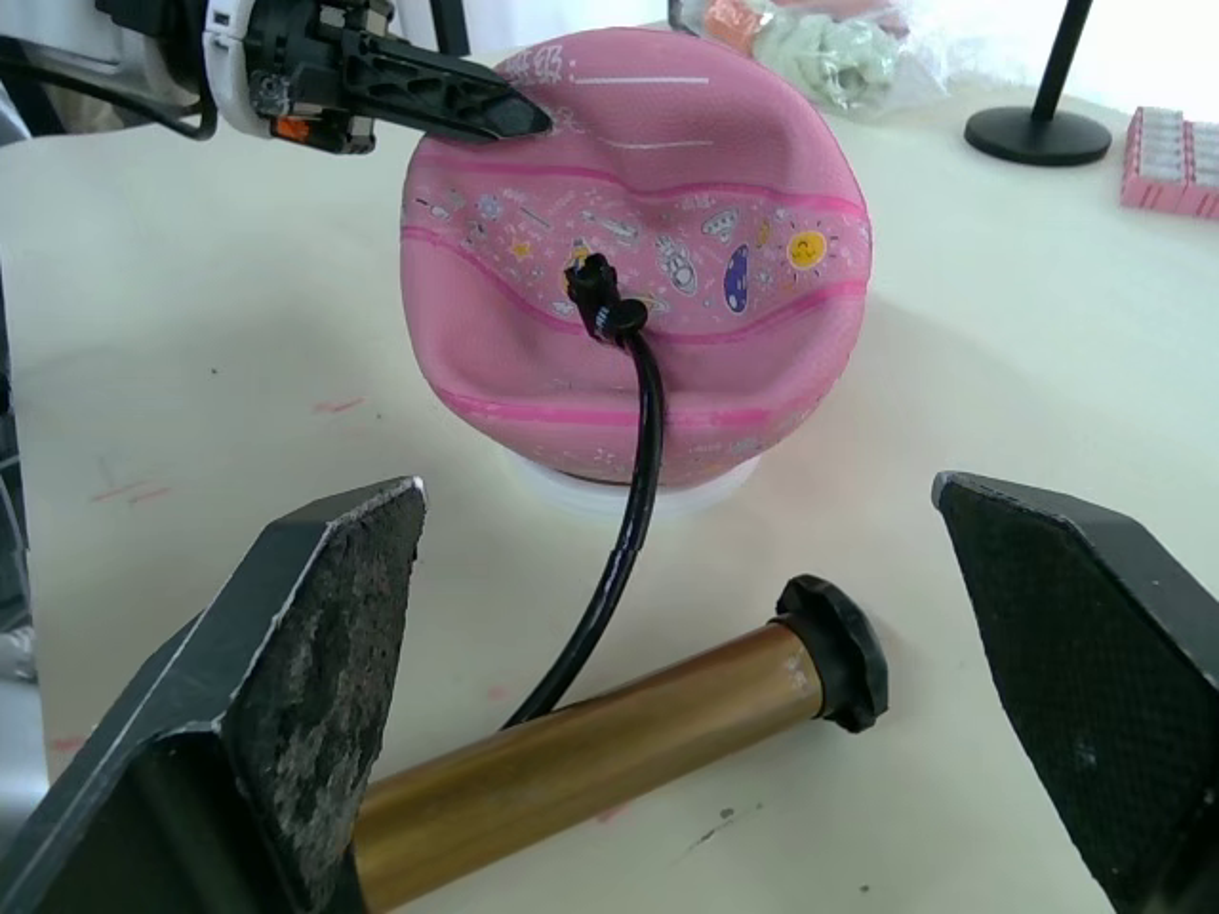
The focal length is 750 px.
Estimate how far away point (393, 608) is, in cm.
9.0
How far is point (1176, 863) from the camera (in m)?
0.062
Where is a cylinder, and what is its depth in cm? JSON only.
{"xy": [484, 800], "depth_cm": 18.3}
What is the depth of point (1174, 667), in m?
0.061
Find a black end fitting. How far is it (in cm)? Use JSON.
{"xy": [823, 617], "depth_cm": 21.7}
